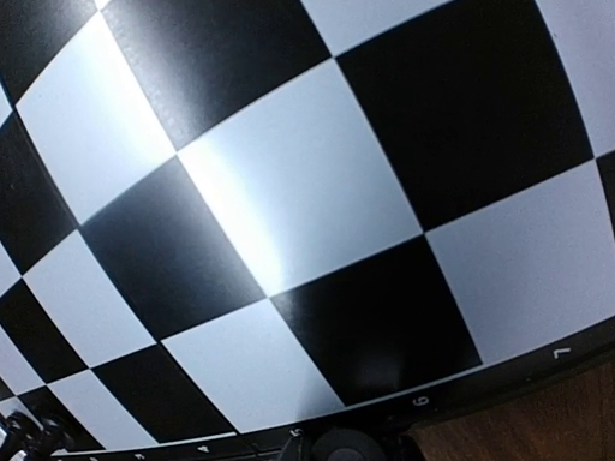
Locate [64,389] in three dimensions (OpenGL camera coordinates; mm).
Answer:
(-79, -50, -109)

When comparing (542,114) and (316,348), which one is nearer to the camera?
(542,114)

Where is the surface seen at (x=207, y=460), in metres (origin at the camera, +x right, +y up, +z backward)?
(-0.031, -0.067, -0.105)

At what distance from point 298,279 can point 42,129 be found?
0.206 feet

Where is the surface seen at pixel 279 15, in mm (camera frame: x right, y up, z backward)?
(-5, 33, -56)

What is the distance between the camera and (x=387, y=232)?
0.216ft

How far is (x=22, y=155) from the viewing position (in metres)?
0.077

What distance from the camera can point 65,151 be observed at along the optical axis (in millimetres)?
73

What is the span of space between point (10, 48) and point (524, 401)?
154 mm

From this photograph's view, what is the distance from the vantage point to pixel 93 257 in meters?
0.082

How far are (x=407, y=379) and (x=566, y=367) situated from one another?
0.034 meters

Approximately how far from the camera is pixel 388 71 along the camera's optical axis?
5.6 centimetres

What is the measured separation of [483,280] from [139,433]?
4.22 inches

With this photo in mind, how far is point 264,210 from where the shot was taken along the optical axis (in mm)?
69

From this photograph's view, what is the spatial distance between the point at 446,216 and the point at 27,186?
0.090 meters

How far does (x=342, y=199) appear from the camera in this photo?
0.065 meters

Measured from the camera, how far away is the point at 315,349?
79mm

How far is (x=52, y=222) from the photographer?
0.268 ft

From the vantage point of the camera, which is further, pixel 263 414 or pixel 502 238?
pixel 263 414

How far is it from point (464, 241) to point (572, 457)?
3.95 inches
